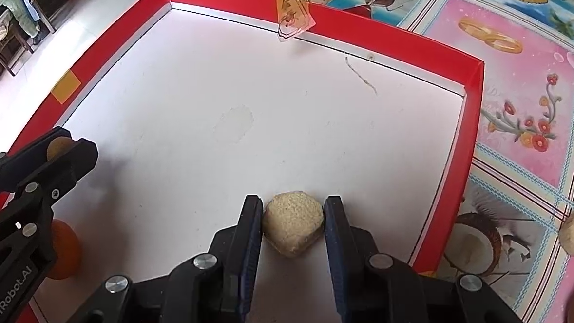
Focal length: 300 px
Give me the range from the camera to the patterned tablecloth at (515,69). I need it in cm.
Maybe 16 cm.
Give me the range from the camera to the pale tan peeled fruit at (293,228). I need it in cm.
Maybe 11 cm.
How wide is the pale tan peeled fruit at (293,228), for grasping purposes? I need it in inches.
Close to 1 in.
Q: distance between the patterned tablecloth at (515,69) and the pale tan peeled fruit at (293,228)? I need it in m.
About 0.18 m, straight-line.
